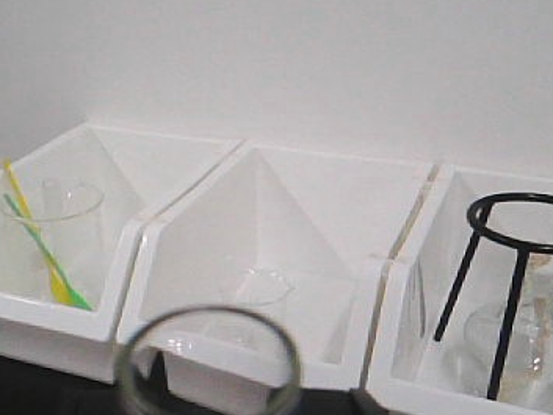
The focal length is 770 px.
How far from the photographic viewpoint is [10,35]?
2.278 ft

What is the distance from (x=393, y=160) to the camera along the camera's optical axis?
0.624 m

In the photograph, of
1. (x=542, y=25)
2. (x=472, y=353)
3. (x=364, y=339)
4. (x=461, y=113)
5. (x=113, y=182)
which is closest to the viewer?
(x=364, y=339)

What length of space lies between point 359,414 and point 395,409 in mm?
336

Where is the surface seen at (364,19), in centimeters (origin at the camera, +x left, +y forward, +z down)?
(-6.4, 59.1, -14.0)

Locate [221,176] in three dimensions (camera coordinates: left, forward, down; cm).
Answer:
(4.2, 58.9, -2.4)

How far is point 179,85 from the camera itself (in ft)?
2.165

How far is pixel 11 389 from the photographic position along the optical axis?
51.8 cm

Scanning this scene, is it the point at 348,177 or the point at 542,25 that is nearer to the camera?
the point at 542,25

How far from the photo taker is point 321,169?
0.636m

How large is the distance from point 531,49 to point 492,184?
0.099 metres

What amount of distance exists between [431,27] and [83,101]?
0.311 m

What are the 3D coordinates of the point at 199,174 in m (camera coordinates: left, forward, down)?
(0.059, 0.594, -0.026)

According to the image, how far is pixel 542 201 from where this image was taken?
20.29 inches

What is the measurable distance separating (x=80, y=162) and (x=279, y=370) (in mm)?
590

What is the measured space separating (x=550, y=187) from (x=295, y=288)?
210mm

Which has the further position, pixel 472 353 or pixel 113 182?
pixel 113 182

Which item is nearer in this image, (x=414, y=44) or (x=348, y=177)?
(x=414, y=44)

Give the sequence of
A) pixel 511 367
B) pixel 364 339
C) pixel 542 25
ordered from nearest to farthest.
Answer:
pixel 364 339
pixel 511 367
pixel 542 25

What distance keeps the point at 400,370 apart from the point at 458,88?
0.231 meters

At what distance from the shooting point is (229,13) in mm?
622

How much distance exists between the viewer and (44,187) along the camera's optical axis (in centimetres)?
59.2

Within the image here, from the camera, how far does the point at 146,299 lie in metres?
0.483
